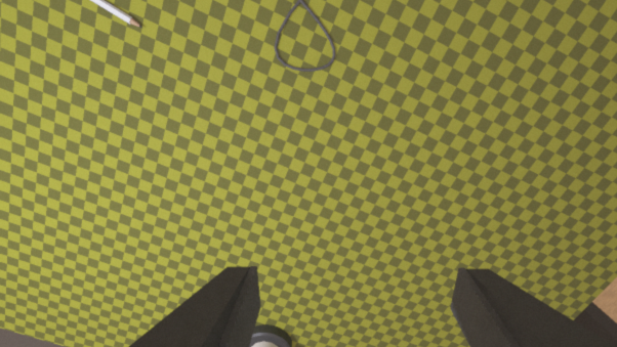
Among the spot at (532, 6) and the spot at (264, 72), the end effector's fingertips are closer to the spot at (264, 72).
